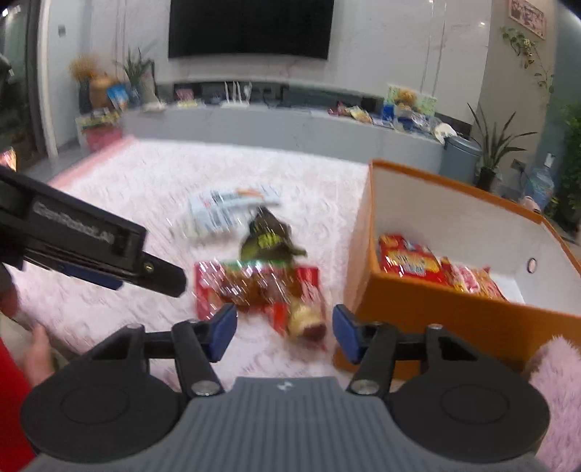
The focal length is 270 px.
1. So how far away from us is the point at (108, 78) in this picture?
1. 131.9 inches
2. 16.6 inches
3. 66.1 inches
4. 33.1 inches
3
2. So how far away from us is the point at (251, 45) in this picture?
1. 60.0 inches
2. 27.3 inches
1
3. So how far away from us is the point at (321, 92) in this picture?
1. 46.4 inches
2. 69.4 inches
2
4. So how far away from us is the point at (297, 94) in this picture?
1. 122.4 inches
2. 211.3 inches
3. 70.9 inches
3
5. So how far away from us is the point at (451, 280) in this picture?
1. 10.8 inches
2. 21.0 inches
1
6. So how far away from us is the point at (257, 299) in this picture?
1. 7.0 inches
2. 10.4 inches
2
